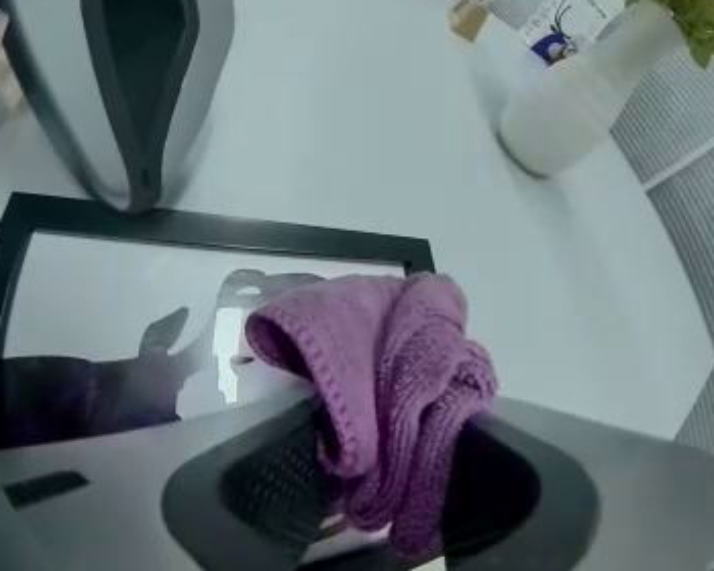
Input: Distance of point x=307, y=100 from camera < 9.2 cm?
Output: no
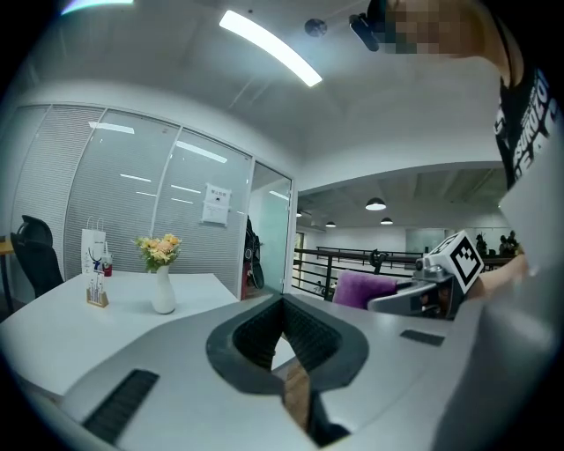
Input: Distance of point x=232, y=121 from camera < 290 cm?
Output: yes
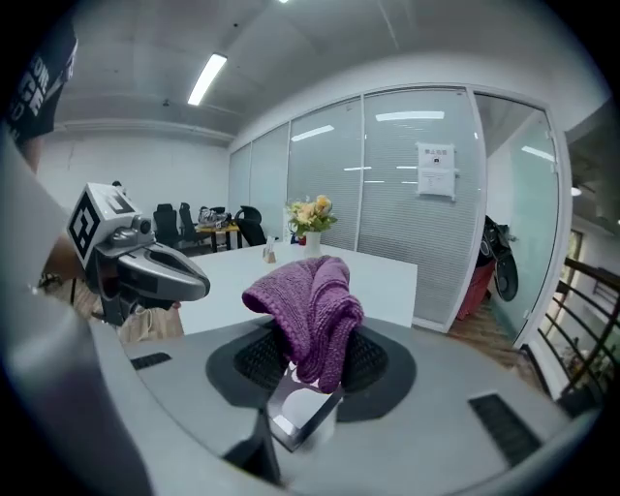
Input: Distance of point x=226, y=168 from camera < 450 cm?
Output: yes
